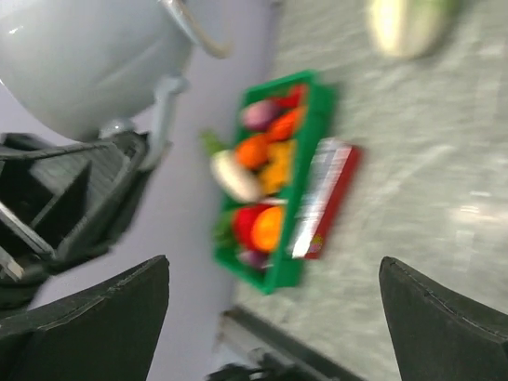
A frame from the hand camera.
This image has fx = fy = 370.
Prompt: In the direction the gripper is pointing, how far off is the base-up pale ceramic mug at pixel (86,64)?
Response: 8.8 centimeters

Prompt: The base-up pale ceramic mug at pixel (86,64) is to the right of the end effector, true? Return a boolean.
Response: false

